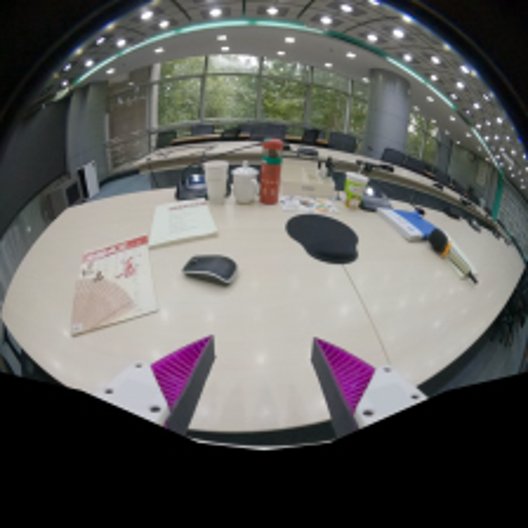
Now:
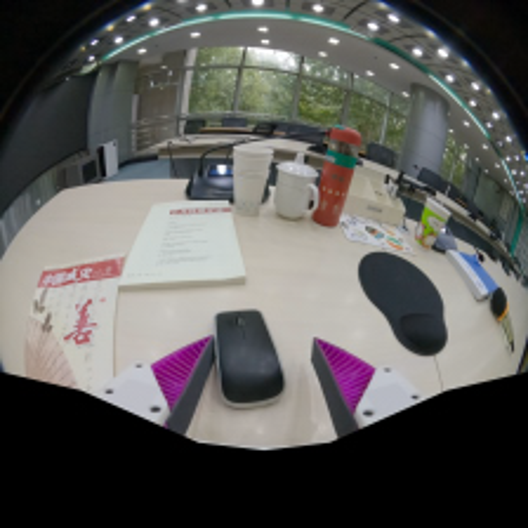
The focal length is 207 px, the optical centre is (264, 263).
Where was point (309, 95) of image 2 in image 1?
[274, 92]
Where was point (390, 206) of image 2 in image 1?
[320, 184]
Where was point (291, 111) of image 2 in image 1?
[256, 111]
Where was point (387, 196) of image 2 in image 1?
[319, 177]
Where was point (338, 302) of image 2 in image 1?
[269, 239]
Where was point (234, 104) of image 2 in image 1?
[201, 110]
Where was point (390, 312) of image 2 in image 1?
[304, 241]
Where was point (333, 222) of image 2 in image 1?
[273, 201]
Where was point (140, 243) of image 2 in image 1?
[155, 226]
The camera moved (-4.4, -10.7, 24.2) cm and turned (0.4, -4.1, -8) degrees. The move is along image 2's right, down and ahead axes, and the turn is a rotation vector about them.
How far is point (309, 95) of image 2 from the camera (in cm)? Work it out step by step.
Match in image 1: (274, 92)
Lens distortion: too large to triangulate
Depth by eye ≈ 366.6 cm
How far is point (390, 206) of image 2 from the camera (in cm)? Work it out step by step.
Match in image 1: (320, 184)
Lens distortion: too large to triangulate
Depth by eye ≈ 49.9 cm
